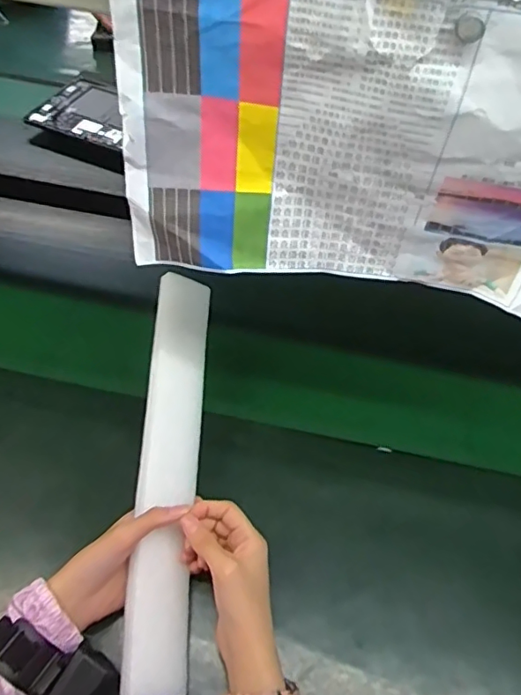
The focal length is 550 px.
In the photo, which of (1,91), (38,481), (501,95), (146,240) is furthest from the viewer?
(1,91)

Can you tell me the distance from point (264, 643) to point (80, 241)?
58.8 centimetres

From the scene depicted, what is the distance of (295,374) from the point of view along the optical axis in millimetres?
665

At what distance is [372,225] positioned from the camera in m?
0.376

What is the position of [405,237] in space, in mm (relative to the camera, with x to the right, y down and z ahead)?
(101, -77, 379)

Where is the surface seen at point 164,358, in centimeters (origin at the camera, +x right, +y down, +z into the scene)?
(-9.2, 1.1, 52.9)

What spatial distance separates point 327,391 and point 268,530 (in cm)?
18.9

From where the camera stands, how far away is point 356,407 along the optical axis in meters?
0.643

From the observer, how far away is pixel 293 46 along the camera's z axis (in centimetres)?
28.8

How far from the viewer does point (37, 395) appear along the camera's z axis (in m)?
0.593

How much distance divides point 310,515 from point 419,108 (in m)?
0.387

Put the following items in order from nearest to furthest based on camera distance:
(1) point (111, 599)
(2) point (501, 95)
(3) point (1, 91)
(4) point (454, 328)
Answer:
(2) point (501, 95)
(1) point (111, 599)
(4) point (454, 328)
(3) point (1, 91)

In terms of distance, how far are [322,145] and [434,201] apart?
0.082 m

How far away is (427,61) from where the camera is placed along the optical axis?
11.01 inches

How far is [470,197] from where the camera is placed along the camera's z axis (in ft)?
1.115

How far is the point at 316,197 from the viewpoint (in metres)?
0.367

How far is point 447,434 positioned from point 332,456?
0.450 feet

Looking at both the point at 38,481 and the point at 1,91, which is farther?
the point at 1,91

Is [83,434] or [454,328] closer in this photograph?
[83,434]

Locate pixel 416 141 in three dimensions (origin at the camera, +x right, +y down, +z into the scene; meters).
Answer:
(0.091, -0.121, 0.315)

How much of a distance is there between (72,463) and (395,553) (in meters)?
0.323

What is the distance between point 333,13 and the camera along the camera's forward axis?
0.888ft

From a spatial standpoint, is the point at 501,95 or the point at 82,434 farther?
the point at 82,434
